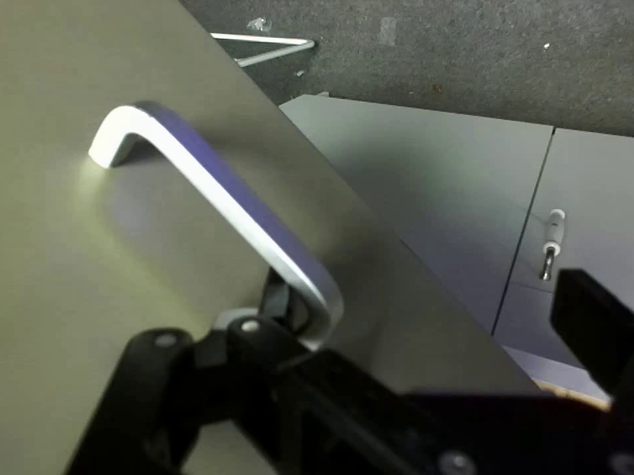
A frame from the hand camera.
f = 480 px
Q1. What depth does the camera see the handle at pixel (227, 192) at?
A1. The handle at pixel (227, 192) sits about 14.1 centimetres away.

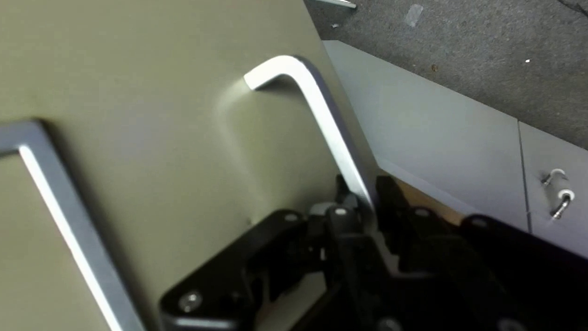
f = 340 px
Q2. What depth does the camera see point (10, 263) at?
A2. Point (10, 263) sits about 10.4 centimetres away.

